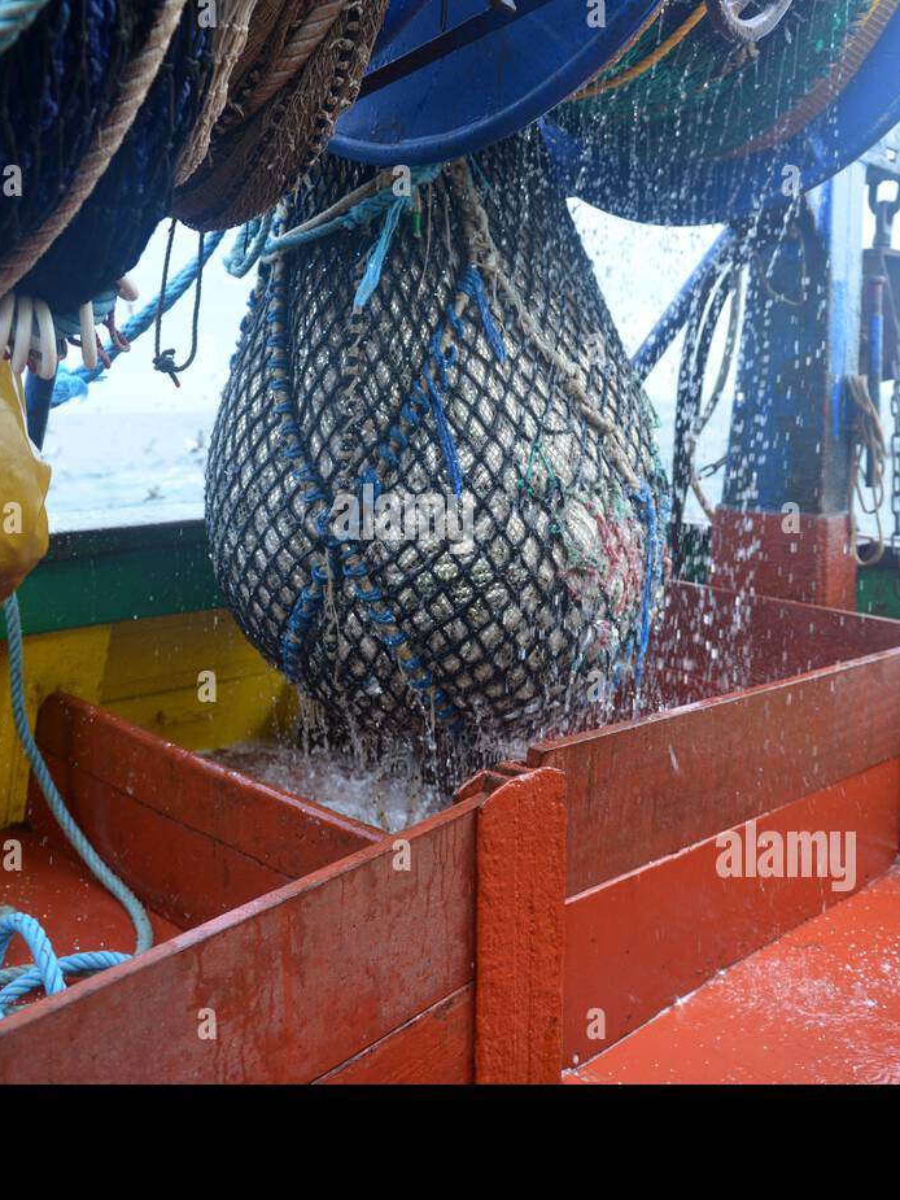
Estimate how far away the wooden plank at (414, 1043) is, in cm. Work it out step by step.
Endpoints: (320, 1082), (472, 986)
Physical size ~ 23.4 cm
Apparent size = sqrt((472 - 320)**2 + (1082 - 986)**2) = 180 px
Focal length ~ 1060 px
Depth = focal length * physical size / apparent size = 1060 * 23.4 / 180 = 137.8 cm
